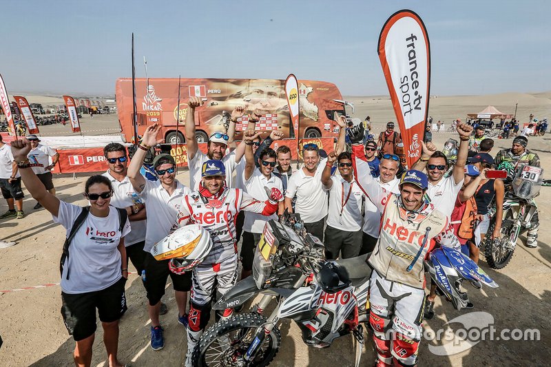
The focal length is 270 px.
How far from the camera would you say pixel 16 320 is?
378 centimetres

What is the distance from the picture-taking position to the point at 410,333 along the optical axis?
8.43 ft

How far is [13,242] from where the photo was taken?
5.96 metres

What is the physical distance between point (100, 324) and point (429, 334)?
4.47 m

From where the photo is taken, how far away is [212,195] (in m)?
2.89

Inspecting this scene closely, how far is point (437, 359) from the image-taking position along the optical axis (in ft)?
10.4

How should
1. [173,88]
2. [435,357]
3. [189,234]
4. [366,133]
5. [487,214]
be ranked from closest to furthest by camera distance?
[189,234], [435,357], [487,214], [173,88], [366,133]

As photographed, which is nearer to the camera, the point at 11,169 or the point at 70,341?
the point at 70,341

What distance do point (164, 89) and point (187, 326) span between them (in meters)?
14.3

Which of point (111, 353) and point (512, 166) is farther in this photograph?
point (512, 166)

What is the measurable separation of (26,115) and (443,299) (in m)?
18.6

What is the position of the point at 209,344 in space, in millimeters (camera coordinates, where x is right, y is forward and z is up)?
(-628, 2555, -1538)

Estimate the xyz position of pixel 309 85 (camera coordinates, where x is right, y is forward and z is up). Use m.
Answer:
(2.06, 16.17, 5.95)

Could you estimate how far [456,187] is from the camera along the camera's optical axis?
3.47 m

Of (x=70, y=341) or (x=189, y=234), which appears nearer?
(x=189, y=234)

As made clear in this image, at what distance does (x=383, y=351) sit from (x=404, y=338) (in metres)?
0.34

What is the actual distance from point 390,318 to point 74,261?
122 inches

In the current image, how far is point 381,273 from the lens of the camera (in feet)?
8.86

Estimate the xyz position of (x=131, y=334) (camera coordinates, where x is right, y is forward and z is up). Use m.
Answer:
(-1.92, 3.56, -2.02)

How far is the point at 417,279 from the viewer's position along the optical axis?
2.55m

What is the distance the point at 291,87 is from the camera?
7.96 metres

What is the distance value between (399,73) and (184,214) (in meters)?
3.49

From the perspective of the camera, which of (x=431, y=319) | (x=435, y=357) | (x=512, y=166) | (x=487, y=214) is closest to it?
(x=435, y=357)
